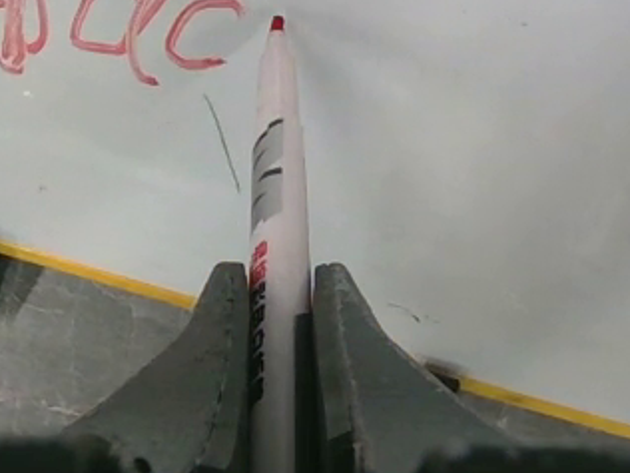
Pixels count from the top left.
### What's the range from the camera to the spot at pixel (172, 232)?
25.7 centimetres

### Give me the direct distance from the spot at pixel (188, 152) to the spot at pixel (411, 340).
9.3 centimetres

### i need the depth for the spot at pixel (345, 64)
20.3 centimetres

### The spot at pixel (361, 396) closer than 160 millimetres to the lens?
yes

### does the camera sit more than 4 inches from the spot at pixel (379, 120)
yes

